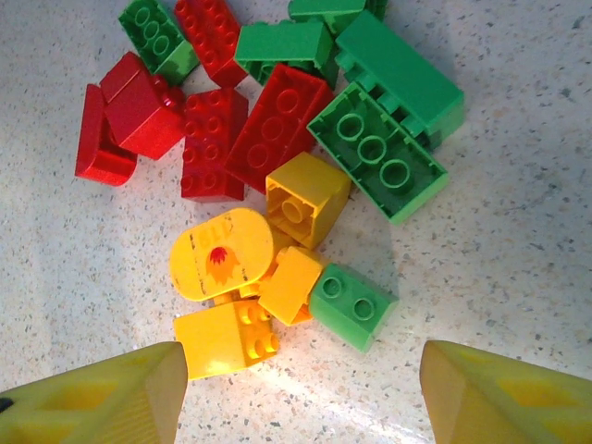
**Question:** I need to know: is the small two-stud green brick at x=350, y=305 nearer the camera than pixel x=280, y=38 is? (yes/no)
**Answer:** Yes

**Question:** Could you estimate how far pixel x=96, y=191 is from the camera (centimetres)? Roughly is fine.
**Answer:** 27

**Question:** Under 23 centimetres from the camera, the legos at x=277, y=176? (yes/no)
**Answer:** Yes

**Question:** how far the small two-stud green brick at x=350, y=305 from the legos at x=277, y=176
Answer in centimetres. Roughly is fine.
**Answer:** 7

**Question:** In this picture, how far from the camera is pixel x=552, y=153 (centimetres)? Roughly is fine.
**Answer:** 16

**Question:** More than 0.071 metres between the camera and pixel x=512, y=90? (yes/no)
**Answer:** Yes

